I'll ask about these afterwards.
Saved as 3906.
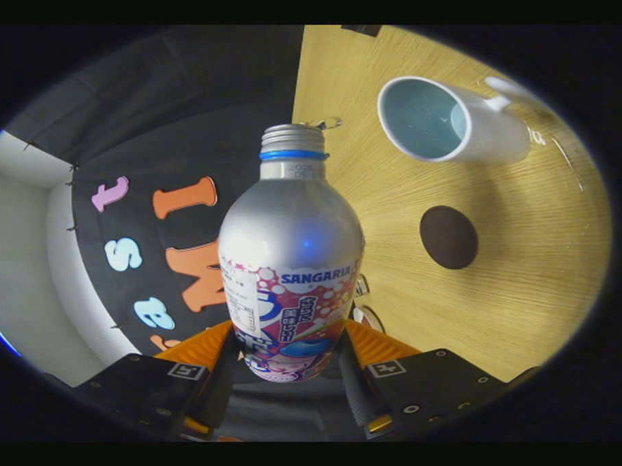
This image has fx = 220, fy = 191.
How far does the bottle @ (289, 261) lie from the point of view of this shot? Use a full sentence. The photo places the bottle @ (289, 261) at a depth of 7.5 centimeters.
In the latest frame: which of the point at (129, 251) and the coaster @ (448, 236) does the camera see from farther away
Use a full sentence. As for the point at (129, 251) and the coaster @ (448, 236), the farther away is the point at (129, 251).
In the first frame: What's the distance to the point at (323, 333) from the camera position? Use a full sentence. The point at (323, 333) appears at a camera distance of 9.6 centimeters.
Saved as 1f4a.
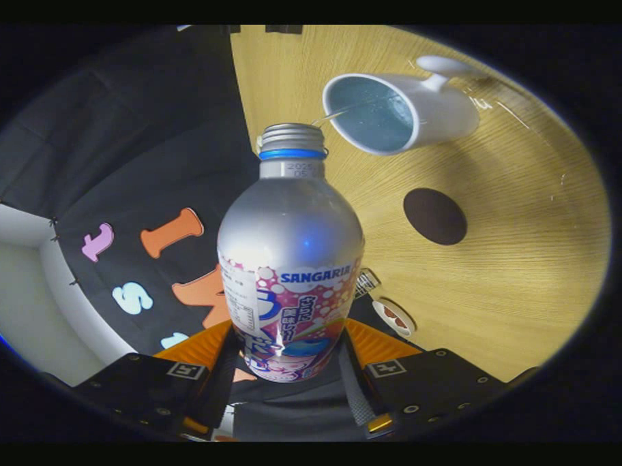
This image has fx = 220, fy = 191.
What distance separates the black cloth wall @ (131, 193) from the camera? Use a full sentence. The depth of the black cloth wall @ (131, 193) is 60.6 centimeters.
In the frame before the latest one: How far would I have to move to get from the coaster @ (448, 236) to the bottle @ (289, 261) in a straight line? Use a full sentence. A straight line from the coaster @ (448, 236) to the bottle @ (289, 261) would be 20.5 centimeters long.
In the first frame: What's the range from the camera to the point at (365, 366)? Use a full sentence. The camera sees the point at (365, 366) at a depth of 7.6 centimeters.
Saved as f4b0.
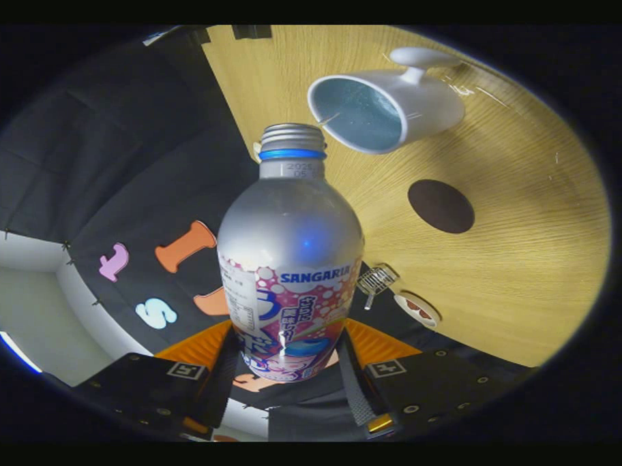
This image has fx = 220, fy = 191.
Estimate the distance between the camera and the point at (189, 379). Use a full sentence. The photo places the point at (189, 379) at a depth of 5.7 centimeters.
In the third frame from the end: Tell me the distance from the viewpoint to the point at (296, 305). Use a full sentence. As far as I can tell, the point at (296, 305) is 8.1 centimeters from the camera.
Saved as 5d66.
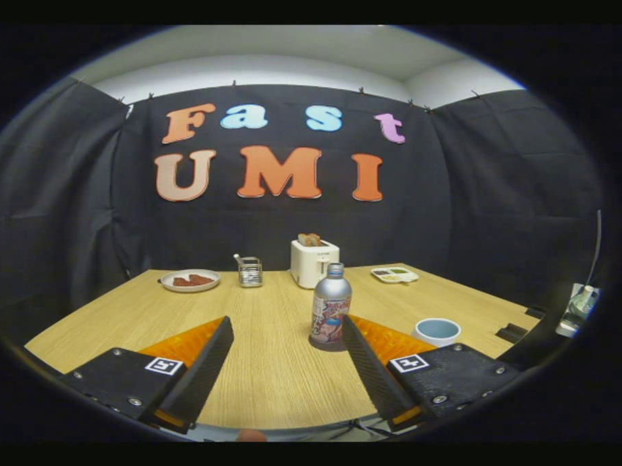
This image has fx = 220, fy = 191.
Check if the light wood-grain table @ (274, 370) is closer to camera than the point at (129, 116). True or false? true
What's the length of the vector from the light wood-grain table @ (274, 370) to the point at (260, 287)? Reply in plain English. Straight-line distance, the light wood-grain table @ (274, 370) to the point at (260, 287): 39.1 centimeters.
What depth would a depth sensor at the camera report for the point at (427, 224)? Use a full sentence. The estimated depth of the point at (427, 224) from the camera is 92.8 centimeters.
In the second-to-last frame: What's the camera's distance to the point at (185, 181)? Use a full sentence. The range from the camera to the point at (185, 181) is 68.3 centimeters.
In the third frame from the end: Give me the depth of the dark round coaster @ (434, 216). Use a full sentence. The dark round coaster @ (434, 216) has a depth from the camera of 22.0 centimeters.
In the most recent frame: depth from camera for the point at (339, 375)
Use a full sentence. The distance between the camera and the point at (339, 375) comes out to 25.2 centimeters.
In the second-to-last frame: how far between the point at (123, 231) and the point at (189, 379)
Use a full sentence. The point at (123, 231) and the point at (189, 379) are 88.8 centimeters apart.
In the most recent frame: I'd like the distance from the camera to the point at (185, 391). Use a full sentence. Measured from the camera, the point at (185, 391) is 5.3 centimeters away.
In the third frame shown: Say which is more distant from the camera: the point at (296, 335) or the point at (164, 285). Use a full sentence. Between the point at (164, 285) and the point at (296, 335), the one that lies farther from the camera is the point at (164, 285).
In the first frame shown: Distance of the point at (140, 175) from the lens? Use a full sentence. From the lens, the point at (140, 175) is about 61.2 centimeters away.
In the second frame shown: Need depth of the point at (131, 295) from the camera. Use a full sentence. In camera coordinates, the point at (131, 295) has a depth of 61.6 centimeters.
